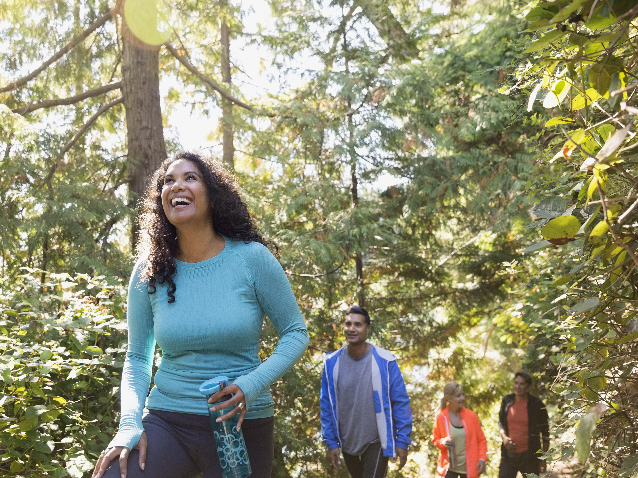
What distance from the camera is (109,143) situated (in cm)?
946

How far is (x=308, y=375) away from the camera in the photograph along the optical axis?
818cm

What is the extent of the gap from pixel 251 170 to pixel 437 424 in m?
8.43

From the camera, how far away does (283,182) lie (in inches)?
389

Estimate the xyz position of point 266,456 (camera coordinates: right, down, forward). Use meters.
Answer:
(-0.19, 0.77, 2.18)

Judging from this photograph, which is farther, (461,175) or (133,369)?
(461,175)

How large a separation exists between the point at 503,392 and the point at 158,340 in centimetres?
1129

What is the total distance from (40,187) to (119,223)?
1012mm

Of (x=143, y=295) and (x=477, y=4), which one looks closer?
(x=143, y=295)

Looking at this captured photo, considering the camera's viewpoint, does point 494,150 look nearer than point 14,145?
No

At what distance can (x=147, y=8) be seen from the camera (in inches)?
322

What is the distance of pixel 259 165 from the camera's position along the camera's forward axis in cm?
1382

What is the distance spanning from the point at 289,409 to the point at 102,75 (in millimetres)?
5911

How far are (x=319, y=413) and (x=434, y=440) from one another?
2869 mm

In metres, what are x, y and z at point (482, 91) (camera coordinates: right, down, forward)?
(2.43, -2.19, 9.18)

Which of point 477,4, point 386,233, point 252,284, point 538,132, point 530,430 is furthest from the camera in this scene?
point 477,4

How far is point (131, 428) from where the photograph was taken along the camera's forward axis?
6.67 feet

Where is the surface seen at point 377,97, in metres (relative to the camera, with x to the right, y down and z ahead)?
(0.89, -2.14, 9.28)

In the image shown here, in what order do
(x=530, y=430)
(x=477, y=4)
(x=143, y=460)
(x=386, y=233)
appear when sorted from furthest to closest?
(x=477, y=4) > (x=386, y=233) > (x=530, y=430) > (x=143, y=460)

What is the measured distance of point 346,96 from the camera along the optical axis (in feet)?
29.6

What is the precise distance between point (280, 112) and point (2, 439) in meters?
7.16

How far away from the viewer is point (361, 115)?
927 centimetres

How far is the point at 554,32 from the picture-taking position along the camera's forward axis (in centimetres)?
120
